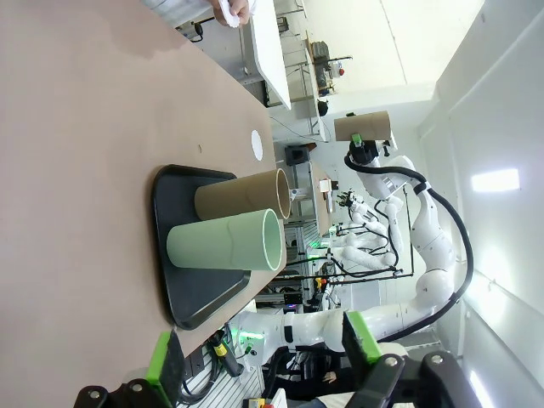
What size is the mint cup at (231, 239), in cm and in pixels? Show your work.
True size ≈ 16.9 cm
Edge pixels: (167, 239), (281, 239)
Apparent size = 281 - 167 = 114 px
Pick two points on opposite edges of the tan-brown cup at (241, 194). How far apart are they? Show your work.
True size ≈ 16.4 cm
Edge pixels: (195, 195), (289, 194)
Apparent size = √((289 - 195)² + (195 - 194)²) = 94 px
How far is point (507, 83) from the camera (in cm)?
202.2
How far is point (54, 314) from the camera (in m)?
0.236
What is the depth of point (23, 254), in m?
0.212
